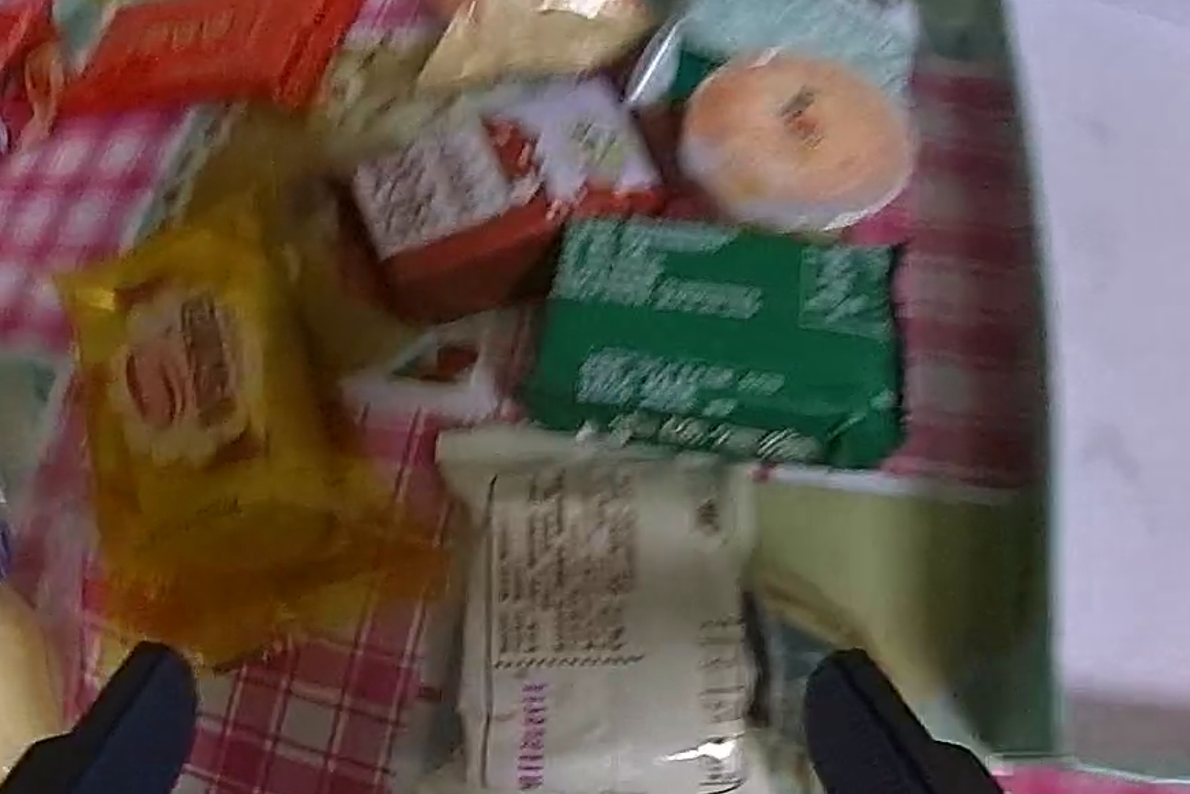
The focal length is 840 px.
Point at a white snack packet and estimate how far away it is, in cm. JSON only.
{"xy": [601, 645], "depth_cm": 14.4}
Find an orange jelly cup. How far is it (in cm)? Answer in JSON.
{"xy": [793, 133], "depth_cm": 15.6}
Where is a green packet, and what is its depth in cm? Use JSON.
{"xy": [711, 331], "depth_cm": 15.5}
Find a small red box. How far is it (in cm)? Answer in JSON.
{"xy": [451, 222], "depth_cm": 17.9}
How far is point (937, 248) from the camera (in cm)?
17.9
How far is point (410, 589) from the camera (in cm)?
17.4
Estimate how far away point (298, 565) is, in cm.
16.5
